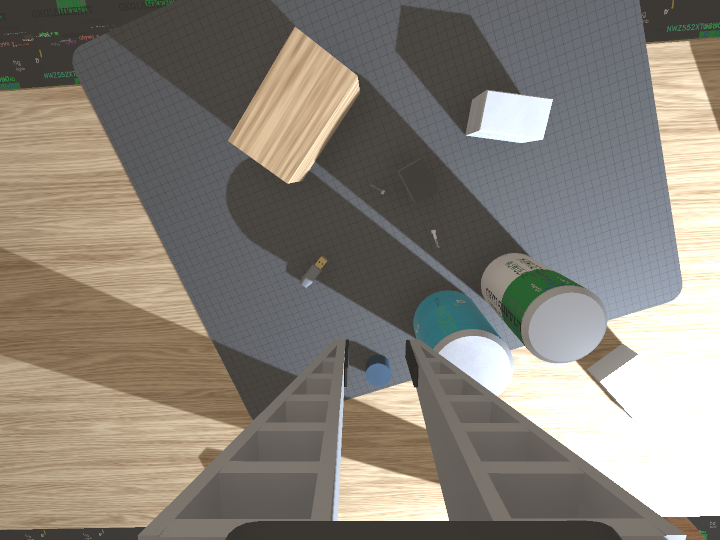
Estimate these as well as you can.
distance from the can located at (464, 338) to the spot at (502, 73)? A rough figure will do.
25 cm
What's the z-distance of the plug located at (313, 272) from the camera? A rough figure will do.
40 cm
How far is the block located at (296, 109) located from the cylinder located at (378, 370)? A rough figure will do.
28 cm
